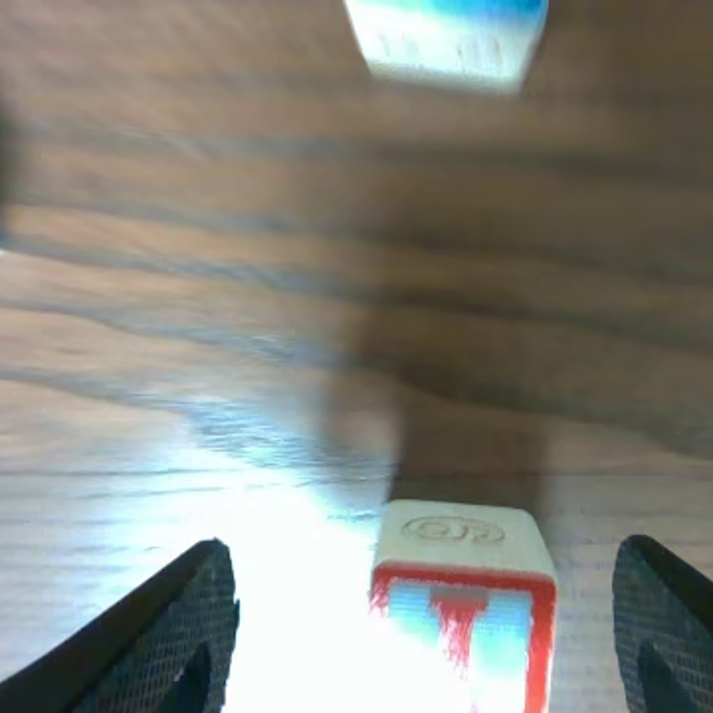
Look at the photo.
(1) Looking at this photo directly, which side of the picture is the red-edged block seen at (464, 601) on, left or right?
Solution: Right
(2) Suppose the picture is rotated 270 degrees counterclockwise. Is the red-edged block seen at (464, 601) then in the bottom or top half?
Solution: Bottom
